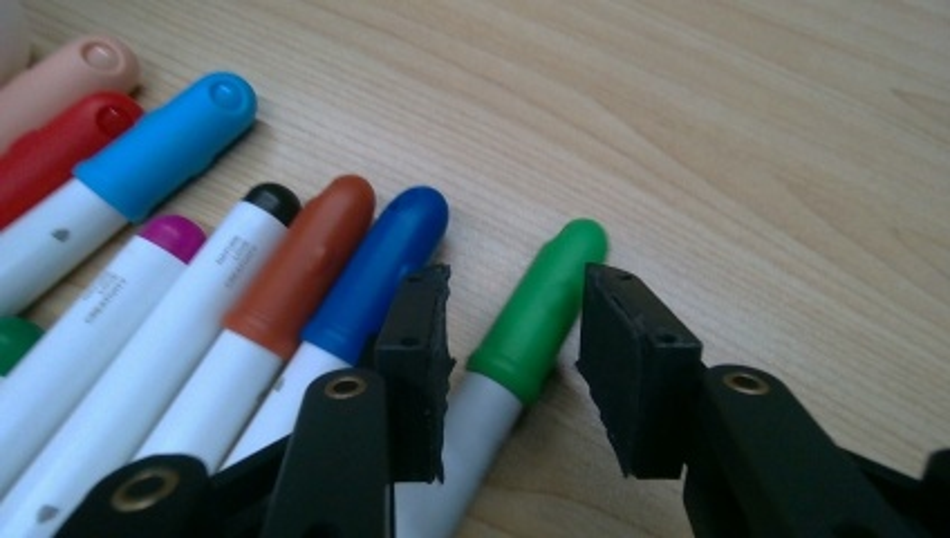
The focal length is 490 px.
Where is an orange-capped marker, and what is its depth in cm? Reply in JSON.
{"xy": [209, 411], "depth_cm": 9.7}
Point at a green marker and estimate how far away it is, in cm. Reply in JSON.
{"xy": [511, 359], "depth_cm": 10.5}
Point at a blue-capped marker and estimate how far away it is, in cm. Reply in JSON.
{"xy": [404, 236], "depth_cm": 11.2}
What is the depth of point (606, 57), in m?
0.160
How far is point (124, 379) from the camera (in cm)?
9.8
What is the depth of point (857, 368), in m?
0.122
